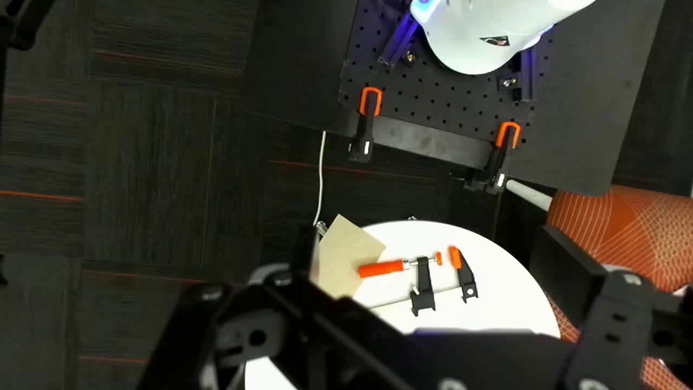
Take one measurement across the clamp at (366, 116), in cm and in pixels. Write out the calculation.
Real span ≈ 11.0 cm
Edge pixels: (358, 161), (372, 87)
Span in the image = sqrt((372 - 358)^2 + (161 - 87)^2) = 75 px
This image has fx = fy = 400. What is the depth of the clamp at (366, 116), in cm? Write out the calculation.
Depth = focal length * real span / span in the image = 400 * 11.0 / 75 = 58.7 cm
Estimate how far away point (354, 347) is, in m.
0.082
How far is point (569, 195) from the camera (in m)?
1.099
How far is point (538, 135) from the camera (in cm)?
63.3
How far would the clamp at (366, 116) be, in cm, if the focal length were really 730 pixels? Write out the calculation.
Depth = focal length * real span / span in the image = 730 * 11.0 / 75 = 107.1 cm
